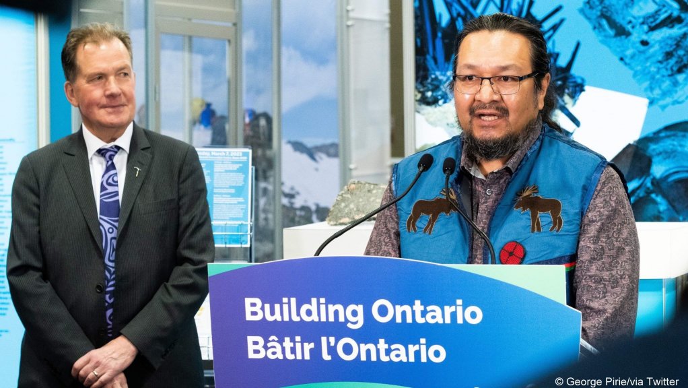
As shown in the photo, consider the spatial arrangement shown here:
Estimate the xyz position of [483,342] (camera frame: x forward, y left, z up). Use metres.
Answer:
(1.13, -0.19, -0.21)

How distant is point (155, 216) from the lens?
2156 mm

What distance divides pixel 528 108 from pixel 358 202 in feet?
7.23

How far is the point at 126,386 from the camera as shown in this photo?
209 cm

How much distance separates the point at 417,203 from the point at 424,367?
2.12ft

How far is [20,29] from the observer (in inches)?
158

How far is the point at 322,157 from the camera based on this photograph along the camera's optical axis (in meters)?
6.70

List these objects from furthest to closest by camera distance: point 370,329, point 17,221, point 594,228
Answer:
point 17,221, point 594,228, point 370,329

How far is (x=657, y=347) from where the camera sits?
66 cm

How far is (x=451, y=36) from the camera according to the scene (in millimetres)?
4812

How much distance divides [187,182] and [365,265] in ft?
3.83

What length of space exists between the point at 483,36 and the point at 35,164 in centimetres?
126

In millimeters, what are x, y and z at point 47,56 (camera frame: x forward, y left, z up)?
(4102, 1498, 692)

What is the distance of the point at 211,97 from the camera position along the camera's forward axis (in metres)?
6.38

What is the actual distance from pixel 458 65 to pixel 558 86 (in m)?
2.90

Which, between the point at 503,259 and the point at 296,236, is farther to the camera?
the point at 296,236

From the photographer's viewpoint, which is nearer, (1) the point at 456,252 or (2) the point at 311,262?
(2) the point at 311,262

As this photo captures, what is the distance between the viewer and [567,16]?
447cm

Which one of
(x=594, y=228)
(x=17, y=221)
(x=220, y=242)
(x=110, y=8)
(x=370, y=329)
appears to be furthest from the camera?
(x=110, y=8)

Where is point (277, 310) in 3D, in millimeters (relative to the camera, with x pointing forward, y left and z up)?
(1215, 99, -174)

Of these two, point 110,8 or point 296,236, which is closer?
point 296,236

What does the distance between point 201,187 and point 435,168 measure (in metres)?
0.78

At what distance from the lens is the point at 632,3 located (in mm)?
4336
